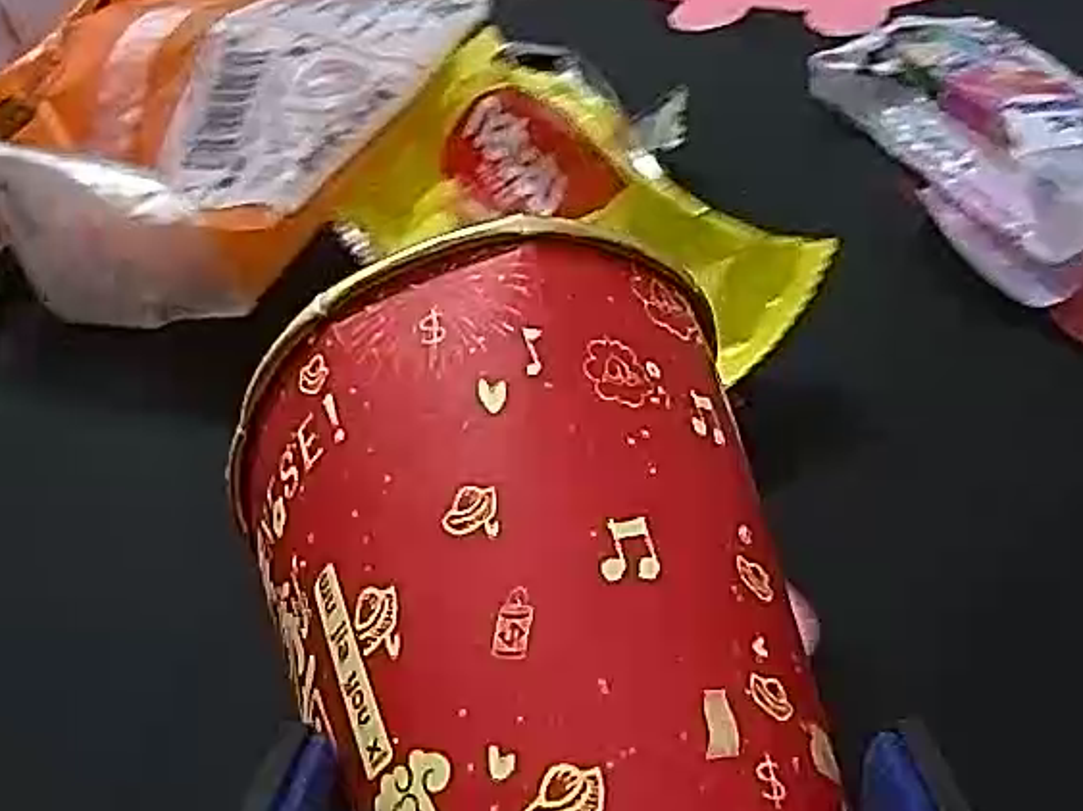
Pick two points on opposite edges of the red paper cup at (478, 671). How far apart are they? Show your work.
Actual size ≈ 5.2 cm
Opposite edges: (308, 725), (781, 577)
Apparent size = sqrt((781 - 308)^2 + (725 - 577)^2) = 496 px
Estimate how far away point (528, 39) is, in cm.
35.4
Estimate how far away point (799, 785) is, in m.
0.112
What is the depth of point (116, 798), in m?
0.175
